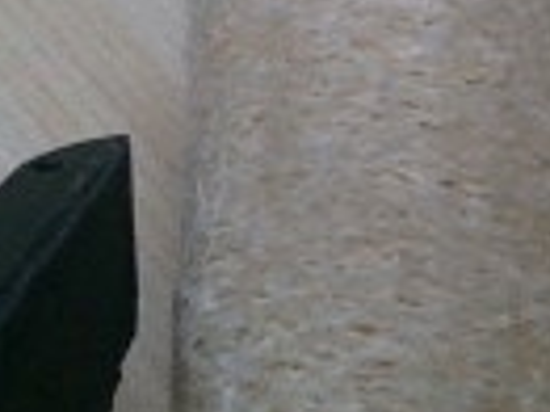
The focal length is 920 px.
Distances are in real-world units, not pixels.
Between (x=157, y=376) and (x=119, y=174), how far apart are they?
0.128ft

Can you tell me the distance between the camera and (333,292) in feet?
0.247

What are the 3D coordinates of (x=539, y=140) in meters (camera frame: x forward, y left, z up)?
(0.078, -0.023, 0.006)

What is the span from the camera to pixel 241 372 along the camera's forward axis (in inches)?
3.07

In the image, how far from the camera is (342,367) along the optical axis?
0.240 feet

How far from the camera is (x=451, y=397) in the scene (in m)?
0.071

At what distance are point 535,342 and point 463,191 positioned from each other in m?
0.013

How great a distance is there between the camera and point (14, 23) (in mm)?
134

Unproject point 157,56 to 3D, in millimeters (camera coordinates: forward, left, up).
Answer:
(131, 17, 21)

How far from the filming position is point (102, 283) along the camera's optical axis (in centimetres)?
8.5

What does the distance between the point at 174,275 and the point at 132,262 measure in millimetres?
29

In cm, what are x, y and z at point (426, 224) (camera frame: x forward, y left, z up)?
(7.5, -1.3, -0.1)

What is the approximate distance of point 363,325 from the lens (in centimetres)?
7.4

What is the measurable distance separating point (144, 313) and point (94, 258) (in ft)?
0.130

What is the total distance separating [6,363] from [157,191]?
61 mm

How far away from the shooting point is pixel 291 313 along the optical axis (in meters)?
0.076

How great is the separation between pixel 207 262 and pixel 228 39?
21 millimetres

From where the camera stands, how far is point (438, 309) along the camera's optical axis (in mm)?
73
